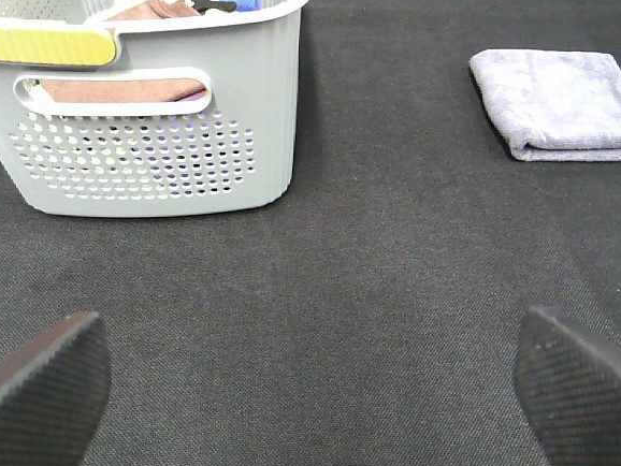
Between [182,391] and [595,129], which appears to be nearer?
[182,391]

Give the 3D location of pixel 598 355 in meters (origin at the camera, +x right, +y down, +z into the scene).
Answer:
(0.048, 0.020, 0.090)

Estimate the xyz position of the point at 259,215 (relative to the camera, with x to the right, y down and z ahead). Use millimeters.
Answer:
(-43, -15, 441)

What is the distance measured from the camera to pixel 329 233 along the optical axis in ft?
1.412

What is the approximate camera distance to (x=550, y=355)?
103 millimetres

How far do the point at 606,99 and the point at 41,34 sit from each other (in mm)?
482

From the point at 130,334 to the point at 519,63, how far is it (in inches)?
17.47

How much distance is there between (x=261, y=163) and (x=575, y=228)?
0.869 feet

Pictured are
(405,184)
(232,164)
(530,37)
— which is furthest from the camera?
(530,37)

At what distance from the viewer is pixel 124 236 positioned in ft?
1.397

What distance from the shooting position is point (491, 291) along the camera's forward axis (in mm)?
403

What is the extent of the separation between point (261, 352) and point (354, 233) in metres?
0.123

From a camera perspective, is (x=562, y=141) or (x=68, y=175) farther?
(x=562, y=141)

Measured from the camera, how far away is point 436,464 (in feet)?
1.085

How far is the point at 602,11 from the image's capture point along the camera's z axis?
2.122 ft

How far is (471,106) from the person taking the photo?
1.754 ft

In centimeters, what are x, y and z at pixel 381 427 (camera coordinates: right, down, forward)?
(4.5, 12.3, 34.3)

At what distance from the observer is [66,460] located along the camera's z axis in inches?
3.89

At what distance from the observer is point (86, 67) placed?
0.295 meters

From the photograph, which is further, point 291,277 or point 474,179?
point 474,179

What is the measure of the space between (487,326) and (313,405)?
5.40 inches

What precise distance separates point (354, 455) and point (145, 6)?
1.397ft

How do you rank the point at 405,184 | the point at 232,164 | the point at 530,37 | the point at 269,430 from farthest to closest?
the point at 530,37
the point at 405,184
the point at 232,164
the point at 269,430
